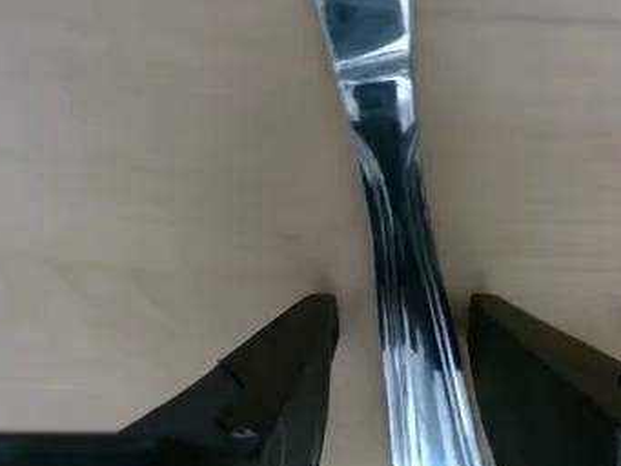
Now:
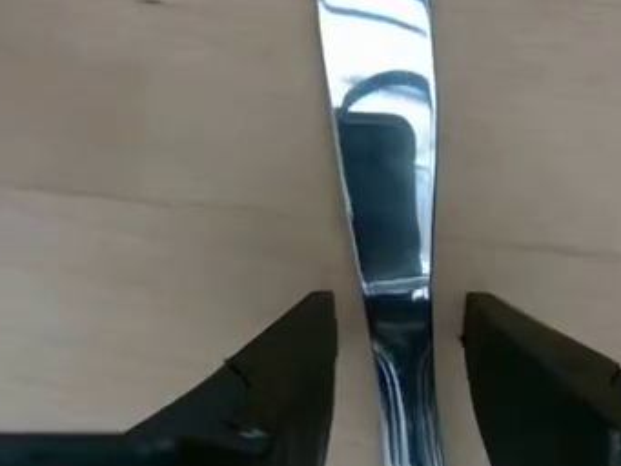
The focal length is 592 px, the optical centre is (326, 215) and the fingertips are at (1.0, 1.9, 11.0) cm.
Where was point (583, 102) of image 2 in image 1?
out of view
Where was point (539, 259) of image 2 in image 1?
[531, 29]
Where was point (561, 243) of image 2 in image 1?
[554, 13]
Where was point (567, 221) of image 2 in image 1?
out of view
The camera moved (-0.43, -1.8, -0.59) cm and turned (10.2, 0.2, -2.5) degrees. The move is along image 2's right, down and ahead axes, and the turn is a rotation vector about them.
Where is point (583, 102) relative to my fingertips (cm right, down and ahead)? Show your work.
Match in image 1: out of view, so can't triangulate
Estimated depth ~ 9.8 cm
Right of the camera = (x - centre x) * depth / focal length = (583 - 326) * 9.8 / 592 = 4.3 cm
Down from the camera = (y - centre y) * depth / focal length = (102 - 215) * 9.8 / 592 = -1.9 cm
From the fingertips = (right, down, depth) - fingertips = (4.3, -1.9, 9.8) - (1.0, 1.9, 11.0) = (3.3, -3.8, -1.2) cm
Would closing now pinch that exact spot? no
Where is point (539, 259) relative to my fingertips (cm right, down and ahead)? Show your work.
Match in image 1: (531, 29)
Lens distortion: small
With the camera's turn undone = (531, 29) rotated by (-10.2, -0.2, 2.5) degrees = (527, 148)
Parallax in y = 148 - 259 = -111 px
Pixels from centre = 148 - 215 = -67 px
Depth = (focal length * move down - pixels from centre * move ahead) / parallax = (592 * (-1.8) - (-67) * (-0.59)) / (-111) = (-1065.6 - 39.53) / (-111) = -1105.13 / (-111) = 10.0 cm
Right of the camera = (x - centre x) * depth / focal length = (539 - 326) * 10.0 / 592 = 3.6 cm
Down from the camera = (y - centre y) * depth / focal length = (259 - 215) * 10.0 / 592 = 0.7 cm
From the fingertips = (right, down, depth) - fingertips = (3.6, 0.7, 10.0) - (1.0, 1.9, 11.0) = (2.6, -1.2, -1.0) cm
Would closing now pinch that exact spot? maybe
